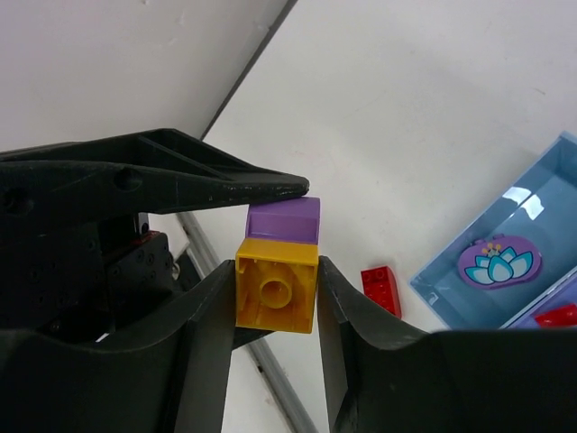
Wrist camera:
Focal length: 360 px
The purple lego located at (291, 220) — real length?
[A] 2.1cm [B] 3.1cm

B

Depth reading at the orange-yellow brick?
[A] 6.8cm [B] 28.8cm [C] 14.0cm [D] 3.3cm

C

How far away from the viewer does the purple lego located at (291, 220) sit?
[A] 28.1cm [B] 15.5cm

B

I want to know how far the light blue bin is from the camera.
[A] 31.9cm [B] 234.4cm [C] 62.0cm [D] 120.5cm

A

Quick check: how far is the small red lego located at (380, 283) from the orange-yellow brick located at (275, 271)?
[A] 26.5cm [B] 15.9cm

A

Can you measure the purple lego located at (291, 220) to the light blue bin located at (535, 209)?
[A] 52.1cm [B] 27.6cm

B

